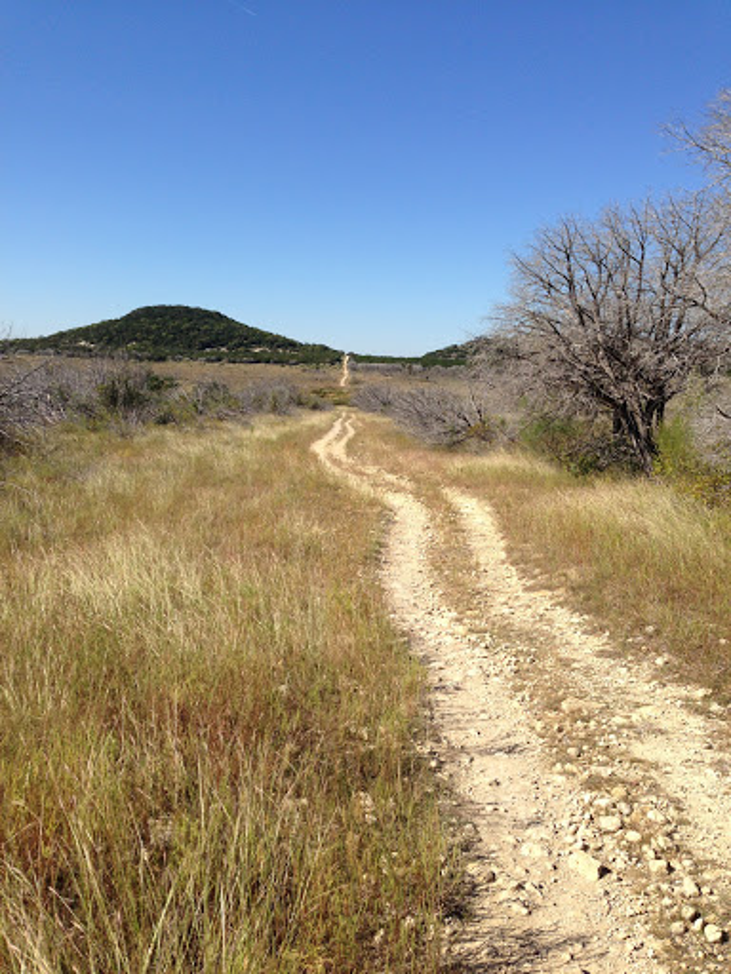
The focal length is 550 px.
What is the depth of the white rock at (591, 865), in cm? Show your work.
Endpoints: (570, 853), (603, 878)
Physical span ≈ 18.1 cm
Span in the image = √((603 - 570)² + (878 - 853)²) = 41 px
Depth = focal length × physical span / span in the image = 550 × 18.1 / 41 = 242.8 cm
